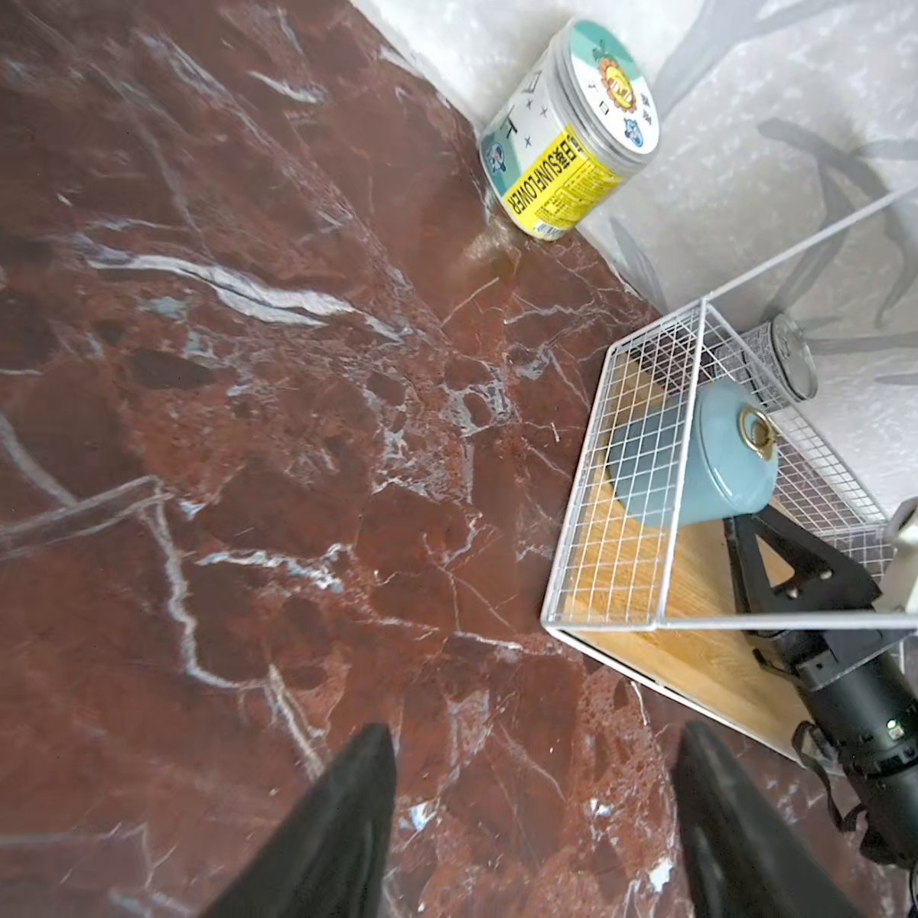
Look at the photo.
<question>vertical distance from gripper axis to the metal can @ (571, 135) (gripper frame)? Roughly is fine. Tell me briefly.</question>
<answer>Should be 108 mm up.</answer>
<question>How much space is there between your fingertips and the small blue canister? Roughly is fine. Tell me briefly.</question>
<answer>Distance is 224 mm.</answer>
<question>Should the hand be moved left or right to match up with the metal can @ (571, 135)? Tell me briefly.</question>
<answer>Hmm, right.</answer>
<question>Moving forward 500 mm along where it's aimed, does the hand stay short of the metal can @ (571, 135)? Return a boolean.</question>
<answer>False</answer>
